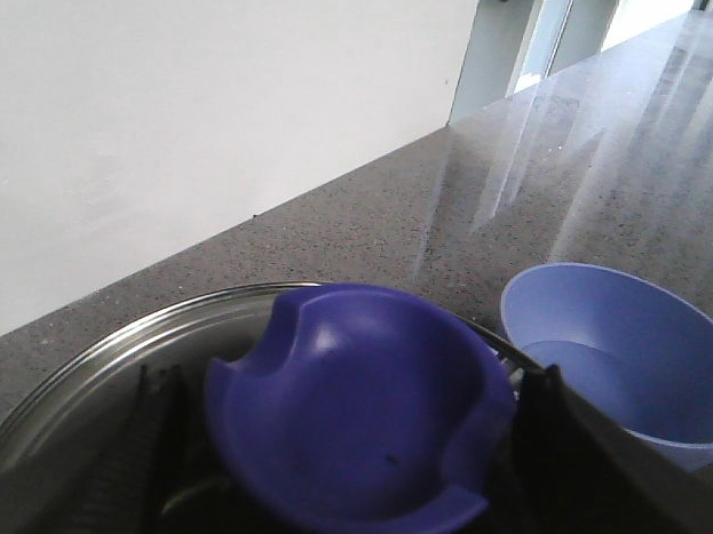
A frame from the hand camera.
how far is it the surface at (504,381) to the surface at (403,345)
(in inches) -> Roughly 0.9 in.
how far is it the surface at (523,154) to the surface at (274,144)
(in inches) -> Roughly 14.0 in.
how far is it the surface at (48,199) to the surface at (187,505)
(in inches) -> Roughly 10.0 in.
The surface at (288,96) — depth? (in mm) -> Roughly 455 mm.
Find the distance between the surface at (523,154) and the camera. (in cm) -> Close to 69.3 cm.
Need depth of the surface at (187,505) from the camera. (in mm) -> Estimated at 139 mm.
